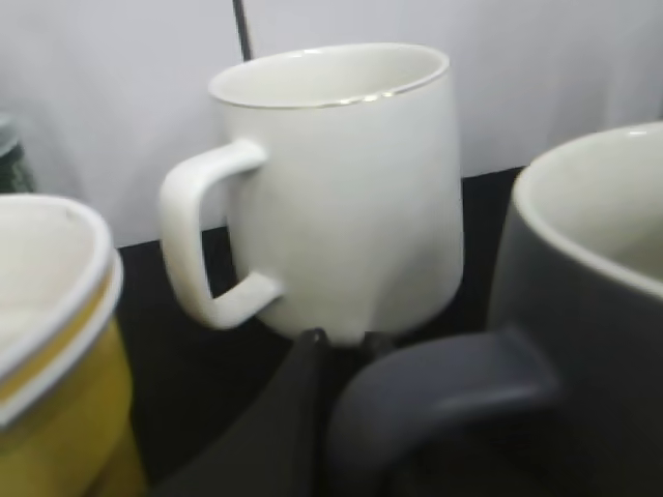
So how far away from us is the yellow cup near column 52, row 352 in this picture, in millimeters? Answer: 71
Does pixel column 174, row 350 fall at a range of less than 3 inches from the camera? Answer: No.
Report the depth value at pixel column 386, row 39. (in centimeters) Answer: 24.1
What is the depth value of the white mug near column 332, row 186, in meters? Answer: 0.149
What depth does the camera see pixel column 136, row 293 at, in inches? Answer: 8.6
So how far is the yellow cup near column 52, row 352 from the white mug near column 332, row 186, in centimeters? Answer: 9.2
